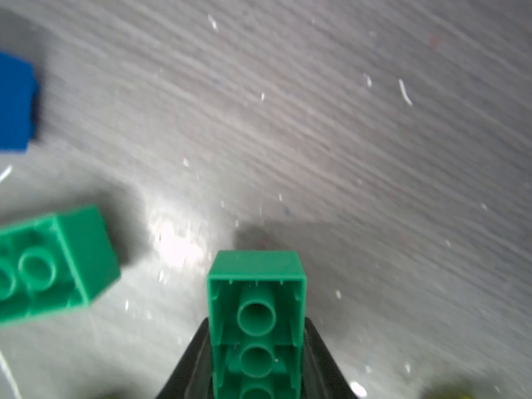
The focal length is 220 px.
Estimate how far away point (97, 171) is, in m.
0.093
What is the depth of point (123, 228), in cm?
9.7
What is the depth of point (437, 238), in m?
0.095
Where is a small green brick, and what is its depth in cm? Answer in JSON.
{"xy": [36, 268], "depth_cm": 8.1}
